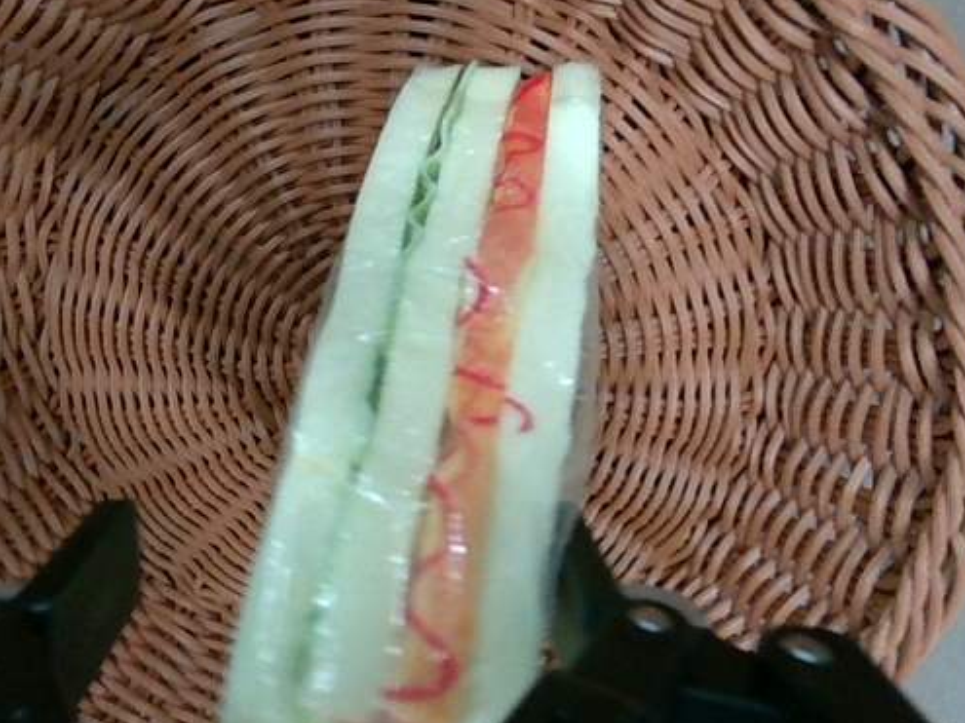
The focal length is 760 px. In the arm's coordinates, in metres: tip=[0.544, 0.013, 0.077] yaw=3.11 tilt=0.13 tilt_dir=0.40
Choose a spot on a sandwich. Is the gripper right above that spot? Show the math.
Sandwich: pixel (435, 423)
Where the gripper would land: (345, 519)
Gap right in the picture ~ 0.022 m
Gap up in the picture ~ 0.032 m
Picture right, in the arm's axes = (cos(yaw), sin(yaw)) = (cos(3.11), sin(3.11)) = (-1.000, 0.032)
Picture up, in the arm's axes = (-sin(yaw), cos(yaw)) = (-0.032, -1.000)
Move = gap right * picture right + gap up * picture up = 0.022 * (-1.000, 0.032) + 0.032 * (-0.032, -1.000) = (-0.023, -0.031) m
Goal = tip + move = (0.544, 0.013) + (-0.023, -0.031) = (0.521, -0.018) m
Distance to move = sqrt((-0.023)**2 + (-0.031)**2) = 0.039 m
Lined up (within 0.02 m)? 0.039 >= 0.02, so no
